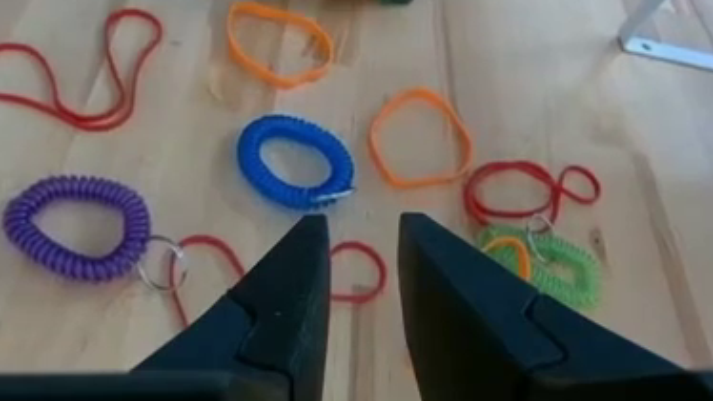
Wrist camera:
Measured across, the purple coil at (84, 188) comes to 57 millimeters.
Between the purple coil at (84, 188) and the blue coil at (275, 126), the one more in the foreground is the purple coil.
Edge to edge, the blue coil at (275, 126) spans 52 millimeters.
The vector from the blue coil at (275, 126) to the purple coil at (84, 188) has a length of 91 millimeters.
